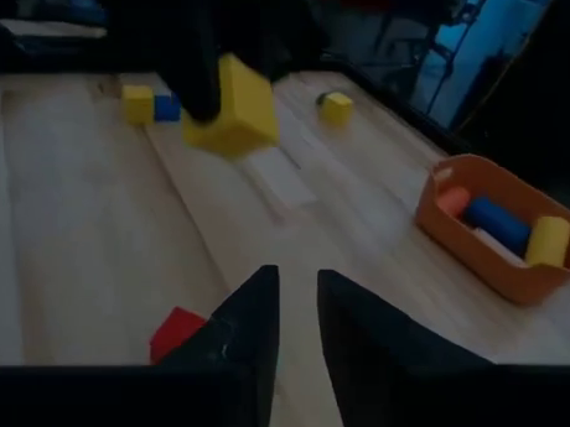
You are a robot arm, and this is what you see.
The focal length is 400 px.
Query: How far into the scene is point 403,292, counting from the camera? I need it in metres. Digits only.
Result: 0.350
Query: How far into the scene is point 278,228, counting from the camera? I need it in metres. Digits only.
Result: 0.375
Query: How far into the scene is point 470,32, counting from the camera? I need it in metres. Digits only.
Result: 3.341
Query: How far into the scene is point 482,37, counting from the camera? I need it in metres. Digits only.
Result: 3.259
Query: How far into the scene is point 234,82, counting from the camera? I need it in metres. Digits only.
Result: 0.156
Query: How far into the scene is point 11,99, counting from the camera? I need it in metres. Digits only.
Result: 0.436
